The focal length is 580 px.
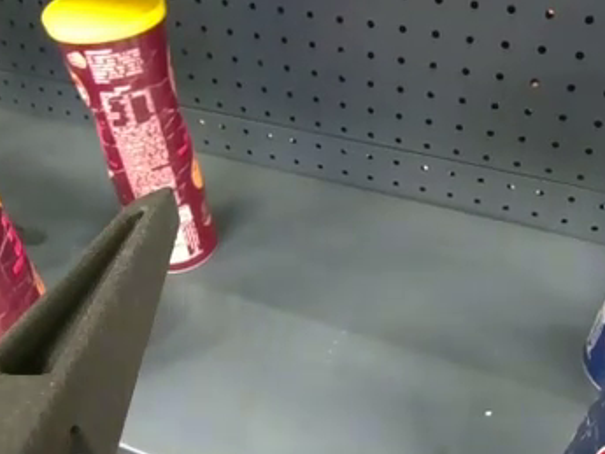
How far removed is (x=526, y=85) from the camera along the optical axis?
406 mm

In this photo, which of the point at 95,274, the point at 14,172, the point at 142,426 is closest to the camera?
the point at 95,274

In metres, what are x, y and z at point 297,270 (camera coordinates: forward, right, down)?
(0.462, -0.003, 0.036)

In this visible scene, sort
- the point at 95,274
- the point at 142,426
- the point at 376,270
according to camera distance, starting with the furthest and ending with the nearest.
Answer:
the point at 376,270 → the point at 142,426 → the point at 95,274

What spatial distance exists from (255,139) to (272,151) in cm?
2.0

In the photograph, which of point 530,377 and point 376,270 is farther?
point 376,270

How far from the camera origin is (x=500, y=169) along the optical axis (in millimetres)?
465

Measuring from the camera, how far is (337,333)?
0.41m

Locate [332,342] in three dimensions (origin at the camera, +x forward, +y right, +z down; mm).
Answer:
(408, 22, 83)

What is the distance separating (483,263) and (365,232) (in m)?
0.10

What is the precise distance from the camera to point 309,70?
47.8 cm

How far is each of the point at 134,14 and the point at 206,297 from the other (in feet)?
0.68

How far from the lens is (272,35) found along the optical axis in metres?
0.47

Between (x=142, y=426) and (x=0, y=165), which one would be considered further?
(x=0, y=165)

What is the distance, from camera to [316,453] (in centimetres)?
34.7

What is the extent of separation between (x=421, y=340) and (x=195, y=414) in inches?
6.31

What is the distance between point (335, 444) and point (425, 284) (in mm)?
148

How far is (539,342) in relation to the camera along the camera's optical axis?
0.40 metres

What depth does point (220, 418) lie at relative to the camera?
369 millimetres

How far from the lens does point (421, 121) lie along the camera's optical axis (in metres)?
0.46

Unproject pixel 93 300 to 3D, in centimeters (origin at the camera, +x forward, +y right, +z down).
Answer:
(9.7, -3.4, 1.2)

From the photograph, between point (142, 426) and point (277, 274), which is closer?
point (142, 426)
